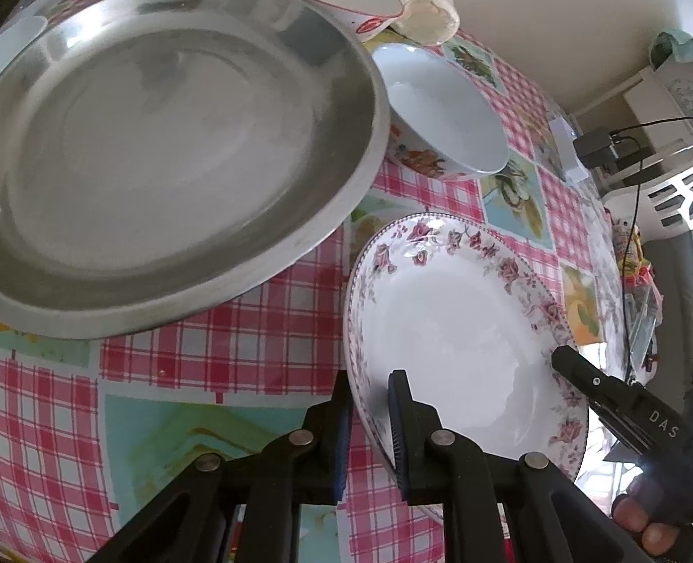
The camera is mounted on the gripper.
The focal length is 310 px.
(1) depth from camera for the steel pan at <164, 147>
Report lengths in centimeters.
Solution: The depth is 11.3 cm.
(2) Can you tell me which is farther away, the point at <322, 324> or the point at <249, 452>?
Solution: The point at <322, 324> is further.
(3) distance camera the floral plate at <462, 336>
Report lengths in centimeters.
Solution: It's about 17.2 cm away.
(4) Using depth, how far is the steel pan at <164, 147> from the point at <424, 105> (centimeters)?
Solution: Just about 17.7 cm.
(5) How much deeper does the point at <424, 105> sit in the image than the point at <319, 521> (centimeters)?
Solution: That's about 7.3 cm.
